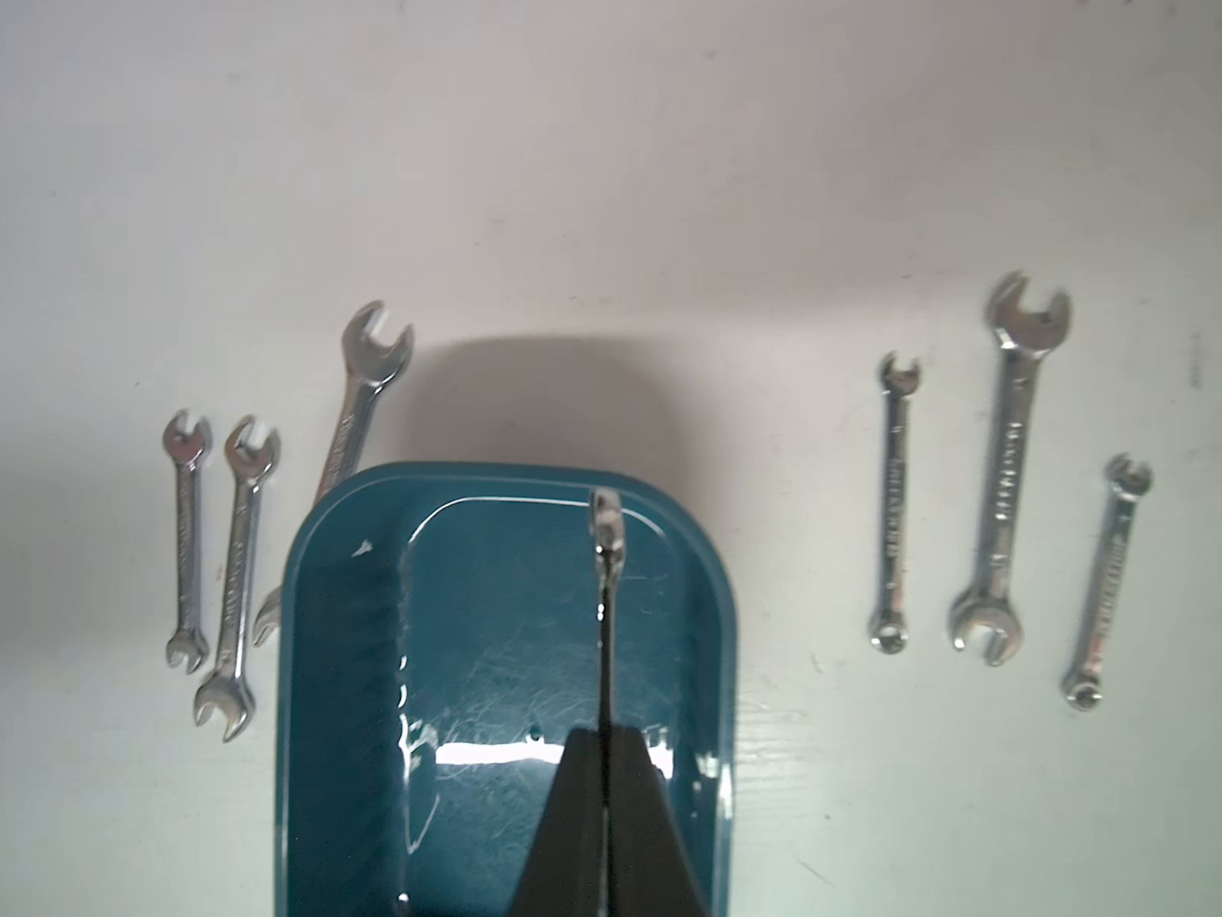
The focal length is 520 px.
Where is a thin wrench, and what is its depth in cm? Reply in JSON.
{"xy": [184, 444], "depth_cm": 26.7}
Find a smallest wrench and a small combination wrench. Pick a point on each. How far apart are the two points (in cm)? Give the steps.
Smallest wrench: pixel (902, 379), depth ≈ 22.7 cm
Small combination wrench: pixel (1128, 476), depth ≈ 21.7 cm
Offset across the image ≈ 9.8 cm
Depth offset = 22.7 - 21.7 = 1.0 cm
Distance = √(offset across the image² + depth offset²) = √(9.8² + 1.0²) = 9.9 cm
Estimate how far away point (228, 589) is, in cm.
26.5
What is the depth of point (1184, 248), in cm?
21.3
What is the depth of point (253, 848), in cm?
26.8
